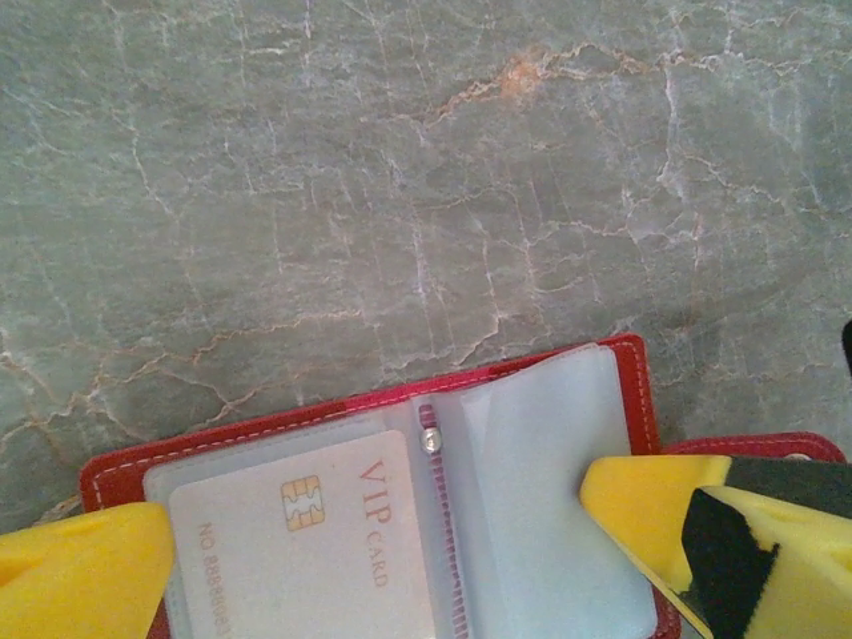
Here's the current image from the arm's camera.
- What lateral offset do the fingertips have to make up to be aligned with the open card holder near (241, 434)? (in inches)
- 1.7in to the left
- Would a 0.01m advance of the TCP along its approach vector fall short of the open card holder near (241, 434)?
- Yes
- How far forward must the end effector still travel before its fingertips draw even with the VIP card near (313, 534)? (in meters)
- About 0.024m
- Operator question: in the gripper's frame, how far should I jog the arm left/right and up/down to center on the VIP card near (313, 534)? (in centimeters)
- 2.8cm to the left, then 3.3cm down
